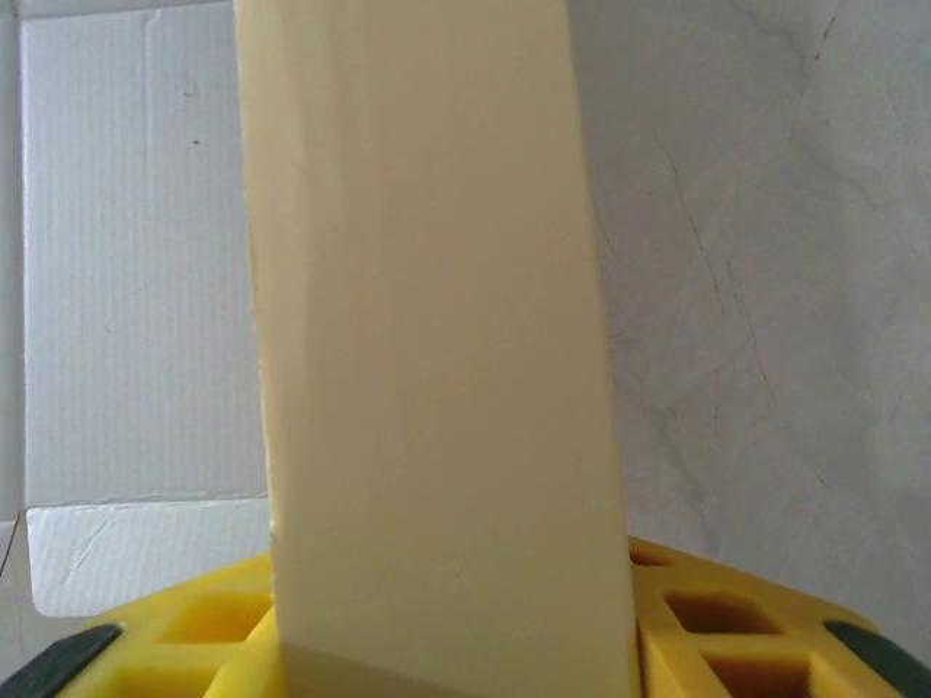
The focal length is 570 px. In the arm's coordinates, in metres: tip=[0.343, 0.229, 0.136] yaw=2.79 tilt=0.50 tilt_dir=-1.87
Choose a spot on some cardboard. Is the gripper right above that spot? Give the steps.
Cardboard: pixel (451, 537)
Spot straight below the gripper: (467, 566)
Offset right in the picture ≈ -0.001 m
Offset up in the picture ≈ 0.015 m
Picture right, in the arm's axes = (cos(yaw), sin(yaw)) = (cos(2.79), sin(2.79)) = (-0.939, 0.344)
Picture up, in the arm's axes = (-sin(yaw), cos(yaw)) = (-0.344, -0.939)
Move = offset right · picture right + offset up · picture up = -0.001 · (-0.939, 0.344) + 0.015 · (-0.344, -0.939) = (-0.004, -0.014) m
Goal = tip + move = (0.343, 0.229) + (-0.004, -0.014) = (0.339, 0.215) m
Length of the move = √((-0.004)² + (-0.014)²) = 0.015 m
Lined up (within 0.02 m)? 0.015 < 0.02, so yes
